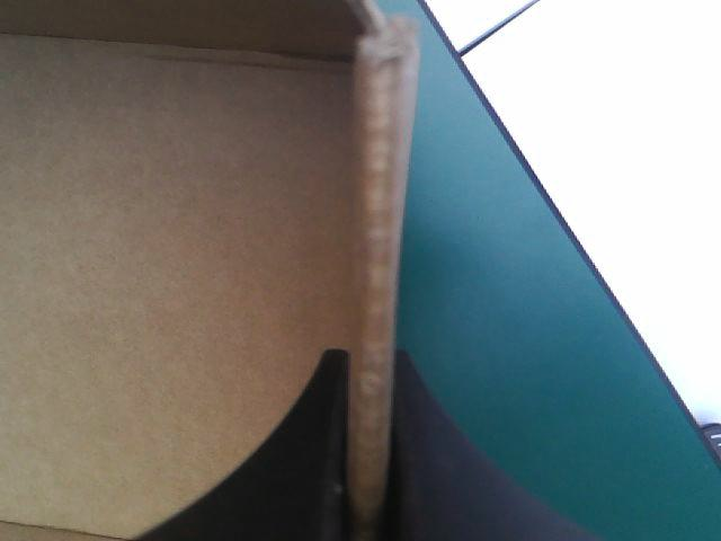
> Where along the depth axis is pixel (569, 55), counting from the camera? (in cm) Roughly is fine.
About 24 cm.
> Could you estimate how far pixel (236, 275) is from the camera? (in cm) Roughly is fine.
About 20 cm.
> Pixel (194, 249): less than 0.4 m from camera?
Yes.
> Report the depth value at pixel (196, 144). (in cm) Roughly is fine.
About 19 cm.
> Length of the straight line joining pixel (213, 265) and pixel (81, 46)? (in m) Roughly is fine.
About 0.09 m.
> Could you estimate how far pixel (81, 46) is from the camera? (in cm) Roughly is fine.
About 19 cm.
